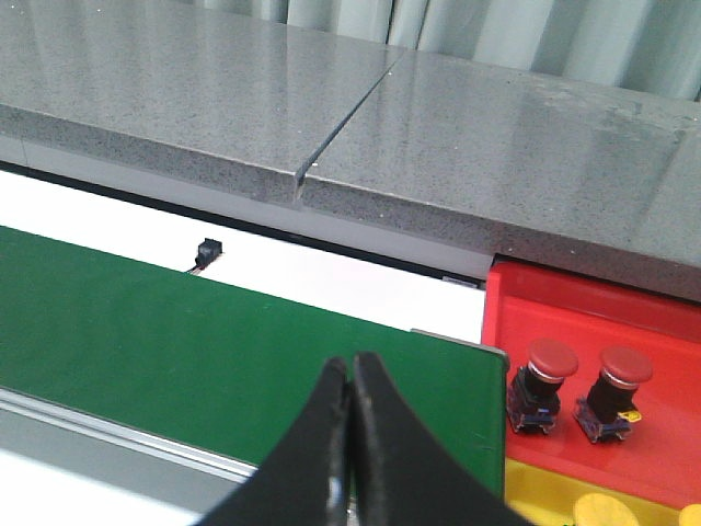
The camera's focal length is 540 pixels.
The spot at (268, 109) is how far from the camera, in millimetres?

About 722 mm

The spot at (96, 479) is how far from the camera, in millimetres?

About 378 mm

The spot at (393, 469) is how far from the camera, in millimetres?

About 73 mm

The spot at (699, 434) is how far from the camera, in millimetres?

About 463 mm

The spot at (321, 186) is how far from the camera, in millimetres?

About 581 mm

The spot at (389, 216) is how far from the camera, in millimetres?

About 577 mm

